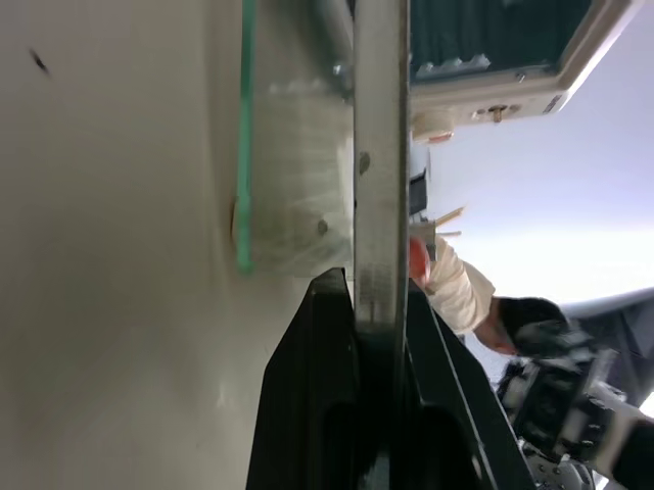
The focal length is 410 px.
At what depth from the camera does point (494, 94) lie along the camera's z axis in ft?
1.098

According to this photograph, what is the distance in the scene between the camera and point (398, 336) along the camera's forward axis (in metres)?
0.062

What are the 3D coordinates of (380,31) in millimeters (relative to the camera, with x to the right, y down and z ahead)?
(8, -31, 58)

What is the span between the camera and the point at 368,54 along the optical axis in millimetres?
58

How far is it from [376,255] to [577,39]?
0.334m

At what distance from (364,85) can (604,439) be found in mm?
302

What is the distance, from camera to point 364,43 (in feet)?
0.192

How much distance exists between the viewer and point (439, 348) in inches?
2.54

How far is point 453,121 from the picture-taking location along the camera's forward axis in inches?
14.81

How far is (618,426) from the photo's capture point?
0.836 feet

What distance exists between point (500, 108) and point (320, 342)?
0.353m

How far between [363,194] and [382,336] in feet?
0.072

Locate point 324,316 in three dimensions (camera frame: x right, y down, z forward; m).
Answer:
(0.000, 0.012, 0.070)

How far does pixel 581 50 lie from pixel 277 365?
34.6 cm

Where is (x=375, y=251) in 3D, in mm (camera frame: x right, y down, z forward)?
(7, 1, 60)

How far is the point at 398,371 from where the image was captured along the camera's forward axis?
0.062 metres

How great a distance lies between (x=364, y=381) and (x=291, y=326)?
0.67 inches

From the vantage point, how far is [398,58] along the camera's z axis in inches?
2.28
